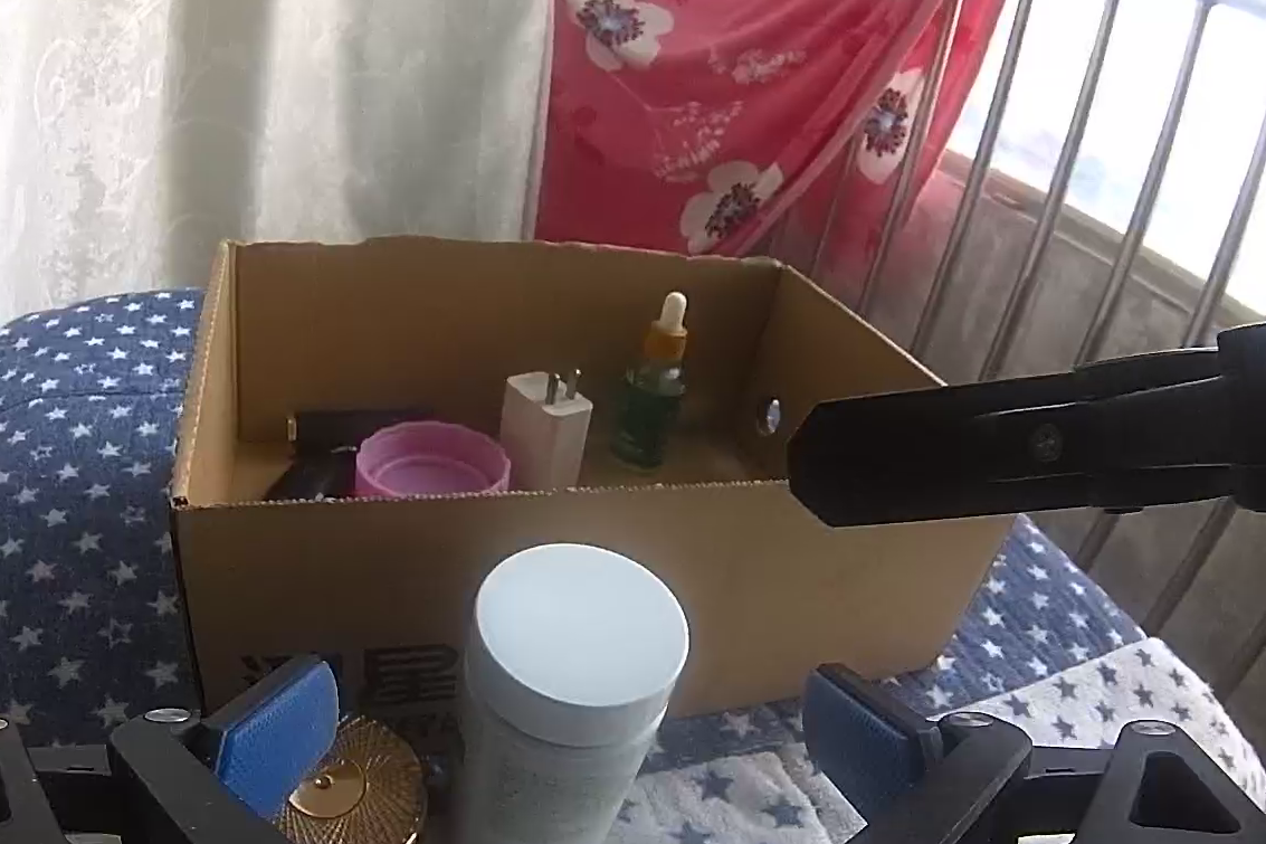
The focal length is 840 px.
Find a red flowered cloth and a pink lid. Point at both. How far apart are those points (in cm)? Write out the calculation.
Red flowered cloth: pixel (750, 18), depth ≈ 131.9 cm
Pink lid: pixel (421, 457), depth ≈ 41.3 cm
Gap across the image ≈ 89.9 cm
Depth gap = 131.9 − 41.3 = 90.6 cm
Straight-line distance = √(gap across the image² + depth gap²) = √(89.9² + 90.6²) = 127.6 cm
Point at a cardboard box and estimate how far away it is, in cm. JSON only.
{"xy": [390, 321], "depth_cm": 40.6}
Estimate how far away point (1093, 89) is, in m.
0.926
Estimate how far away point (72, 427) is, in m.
0.400
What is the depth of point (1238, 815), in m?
0.065
